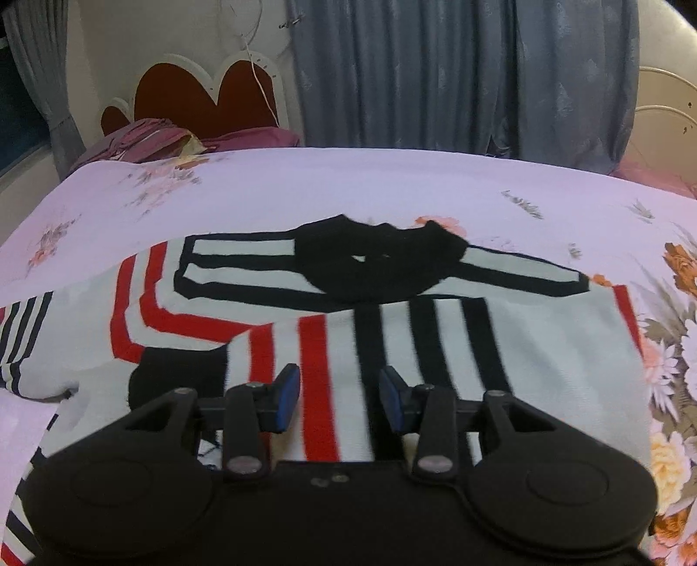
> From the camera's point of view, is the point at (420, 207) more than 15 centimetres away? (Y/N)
Y
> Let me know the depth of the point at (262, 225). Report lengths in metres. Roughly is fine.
roughly 0.33 metres
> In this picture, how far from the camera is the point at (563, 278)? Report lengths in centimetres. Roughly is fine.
roughly 23 centimetres
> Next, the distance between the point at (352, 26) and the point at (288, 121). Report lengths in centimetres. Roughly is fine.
roughly 56 centimetres
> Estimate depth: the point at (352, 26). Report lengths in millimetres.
roughly 1009 millimetres
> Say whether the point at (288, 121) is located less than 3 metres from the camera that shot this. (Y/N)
Y
